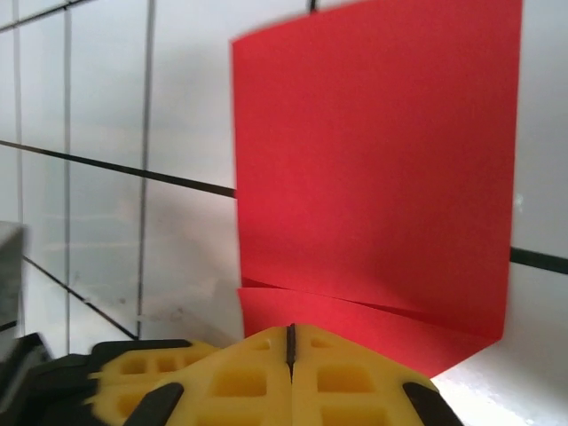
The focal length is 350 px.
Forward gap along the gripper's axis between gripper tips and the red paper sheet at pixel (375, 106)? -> 5 centimeters
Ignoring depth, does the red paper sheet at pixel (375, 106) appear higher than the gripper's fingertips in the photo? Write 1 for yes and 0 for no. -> 1
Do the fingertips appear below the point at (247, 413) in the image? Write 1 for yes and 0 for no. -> 0
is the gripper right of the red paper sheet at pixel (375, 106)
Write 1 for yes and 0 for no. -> 0
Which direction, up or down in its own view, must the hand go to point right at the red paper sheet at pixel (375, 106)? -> up
